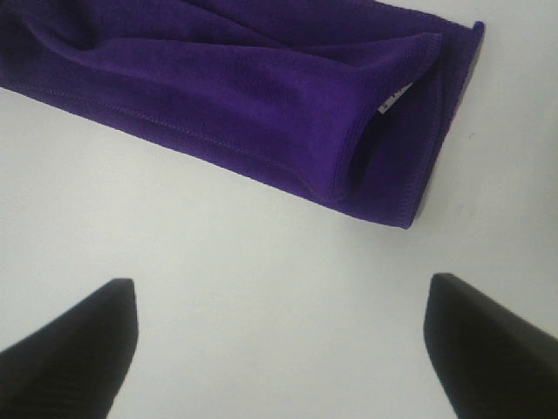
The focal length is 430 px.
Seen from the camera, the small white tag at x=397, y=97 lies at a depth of 210 millimeters.
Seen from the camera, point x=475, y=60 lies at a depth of 197 millimeters.
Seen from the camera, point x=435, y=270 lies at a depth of 212 millimeters.
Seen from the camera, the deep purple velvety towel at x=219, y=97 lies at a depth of 231 millimeters.
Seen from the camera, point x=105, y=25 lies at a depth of 258 millimeters.
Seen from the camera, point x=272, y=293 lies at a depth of 236 millimeters.
